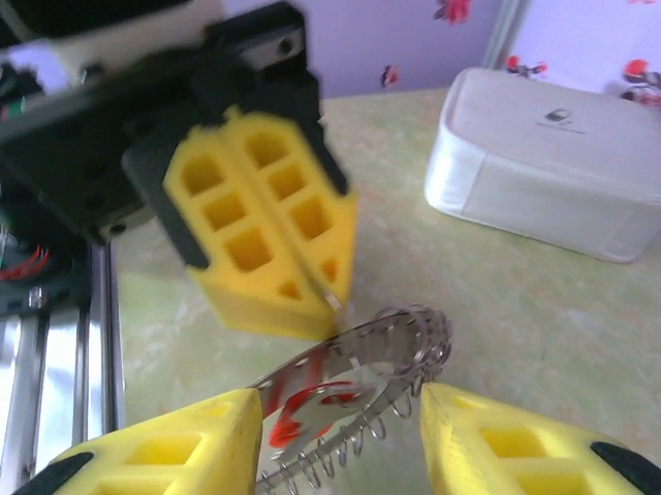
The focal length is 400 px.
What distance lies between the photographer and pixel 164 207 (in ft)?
0.332

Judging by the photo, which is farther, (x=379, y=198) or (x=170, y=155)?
(x=379, y=198)

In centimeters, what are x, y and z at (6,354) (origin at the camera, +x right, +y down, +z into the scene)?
(-24.9, 8.1, 30.3)

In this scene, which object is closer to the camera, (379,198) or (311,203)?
(311,203)

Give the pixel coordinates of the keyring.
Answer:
[364,350]

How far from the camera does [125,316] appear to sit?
1.108ft

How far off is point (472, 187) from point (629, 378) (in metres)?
0.226

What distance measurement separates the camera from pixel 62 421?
276mm

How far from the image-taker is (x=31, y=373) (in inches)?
11.68

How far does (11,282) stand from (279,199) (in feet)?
1.141

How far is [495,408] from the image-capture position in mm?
76

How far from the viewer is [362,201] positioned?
0.475 metres

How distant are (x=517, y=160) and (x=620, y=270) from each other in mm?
171

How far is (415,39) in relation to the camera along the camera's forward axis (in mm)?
742

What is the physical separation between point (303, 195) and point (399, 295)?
0.286 metres

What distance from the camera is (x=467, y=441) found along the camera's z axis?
0.214 feet

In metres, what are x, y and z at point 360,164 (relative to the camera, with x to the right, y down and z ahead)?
(0.036, -0.110, 0.530)

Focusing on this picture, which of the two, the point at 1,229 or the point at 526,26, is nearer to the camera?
the point at 1,229
